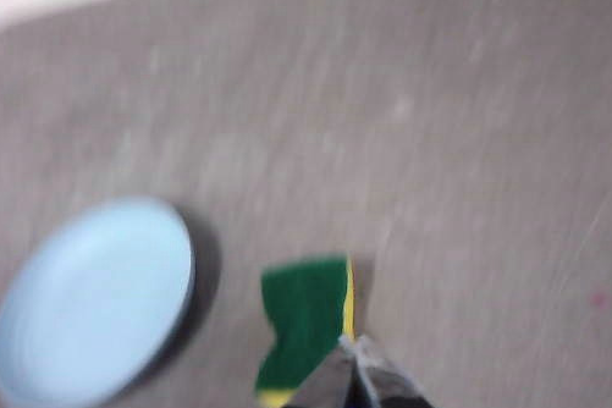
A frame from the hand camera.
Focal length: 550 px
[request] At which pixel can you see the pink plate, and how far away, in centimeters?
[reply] no pink plate in view
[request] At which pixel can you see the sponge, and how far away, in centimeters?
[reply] (307, 325), 37 cm
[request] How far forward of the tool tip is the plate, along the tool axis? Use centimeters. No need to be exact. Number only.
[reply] 32
